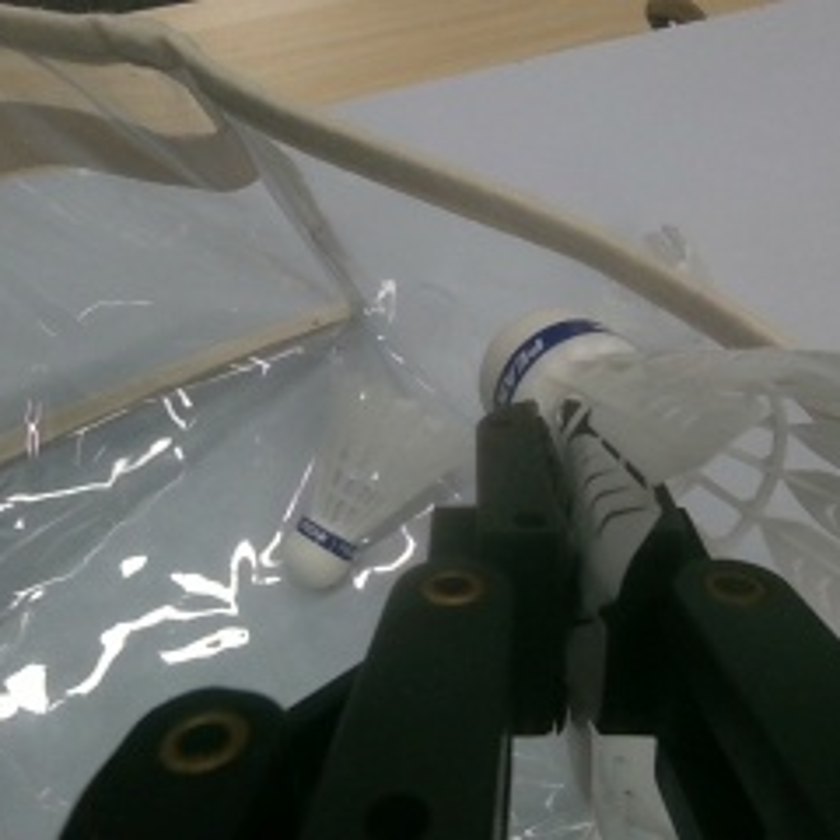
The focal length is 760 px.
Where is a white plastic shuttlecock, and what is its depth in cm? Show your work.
Pixel: (390, 446)
Opposite edges: (344, 576), (410, 399)
Span in the image = sqrt((410 - 344)**2 + (576 - 399)**2) = 189 px
Physical span ~ 8.1 cm
Depth = focal length * physical span / span in the image = 760 * 8.1 / 189 = 32.6 cm
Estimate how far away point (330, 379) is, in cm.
33.3
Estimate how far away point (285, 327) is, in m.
0.33
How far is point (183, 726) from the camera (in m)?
0.06
